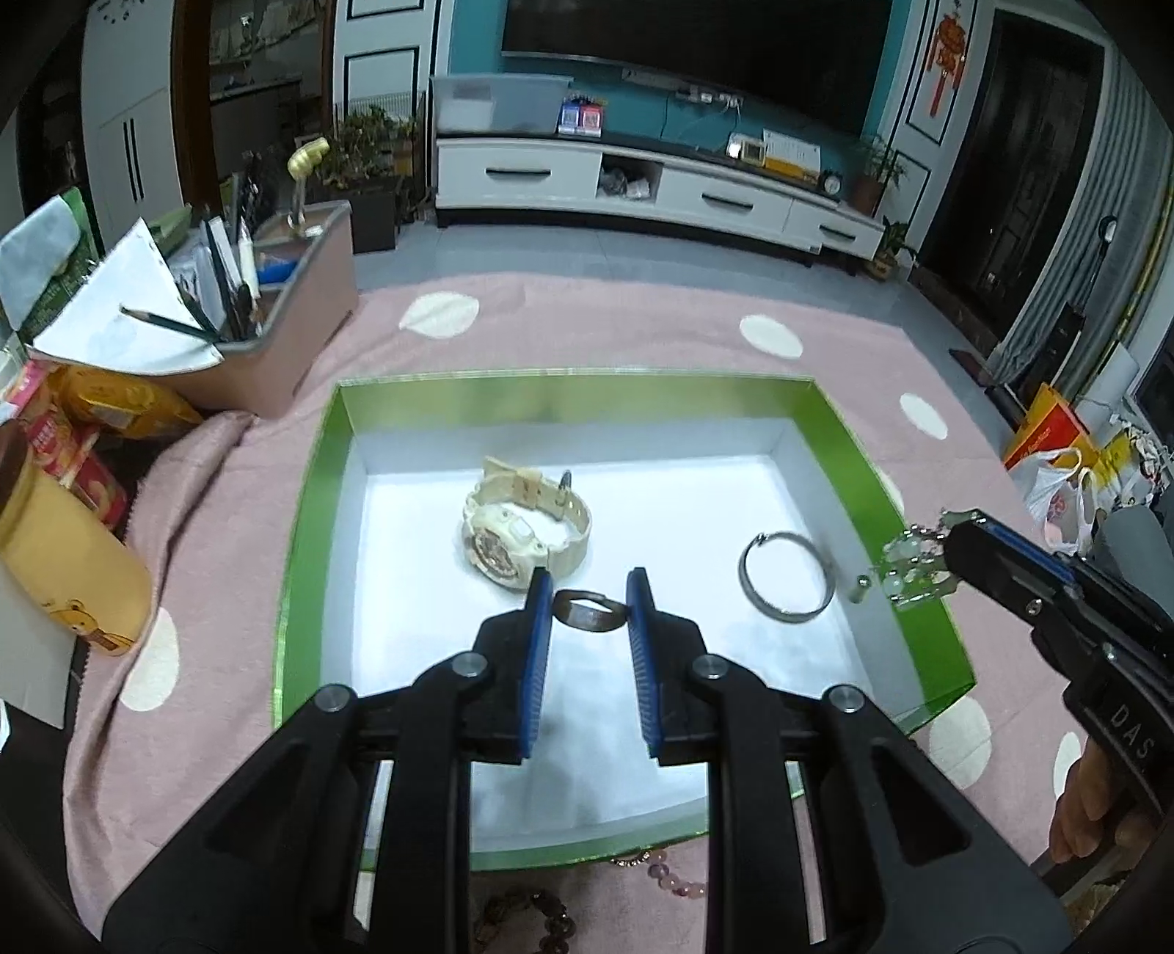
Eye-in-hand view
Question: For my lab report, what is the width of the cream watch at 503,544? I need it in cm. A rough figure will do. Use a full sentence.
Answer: A gripper closing on the cream watch at 503,544 needs an opening of about 6 cm.

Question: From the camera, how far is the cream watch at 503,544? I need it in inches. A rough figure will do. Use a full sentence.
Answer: The range from the camera to the cream watch at 503,544 is 8 in.

